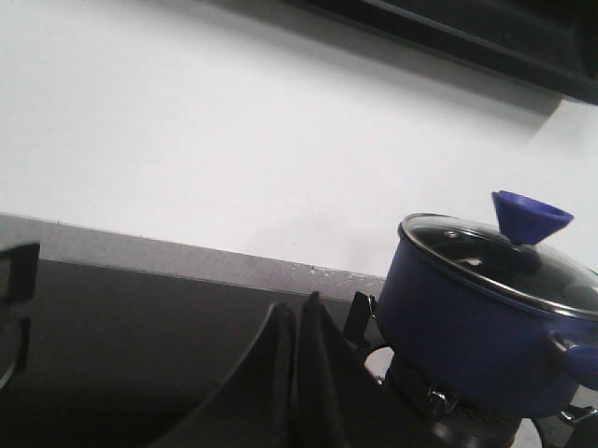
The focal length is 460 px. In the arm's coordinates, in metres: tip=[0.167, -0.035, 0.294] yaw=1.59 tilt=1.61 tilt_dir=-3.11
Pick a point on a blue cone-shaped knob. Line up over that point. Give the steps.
Blue cone-shaped knob: pixel (532, 217)
Where the gripper would land: below the image
Error right in the image ≈ 0.174 m
Error up in the image ≈ 0.207 m
Image right, in the arm's axes = (cos(yaw), sin(yaw)) = (cos(1.59), sin(1.59)) = (-0.019, 1.000)
Image up, in the arm's axes = (-sin(yaw), cos(yaw)) = (-1.000, -0.019)
Move = error right · image right + error up · image up = 0.174 · (-0.019, 1.000) + 0.207 · (-1.000, -0.019) = (-0.210, 0.170) m
New position = tip + move = (0.167, -0.035) + (-0.210, 0.170) = (-0.043, 0.135) m
Distance to move = √((-0.210)² + 0.170²) = 0.270 m
Already lined up (within 0.02 m)? 0.270 ≥ 0.02, so no
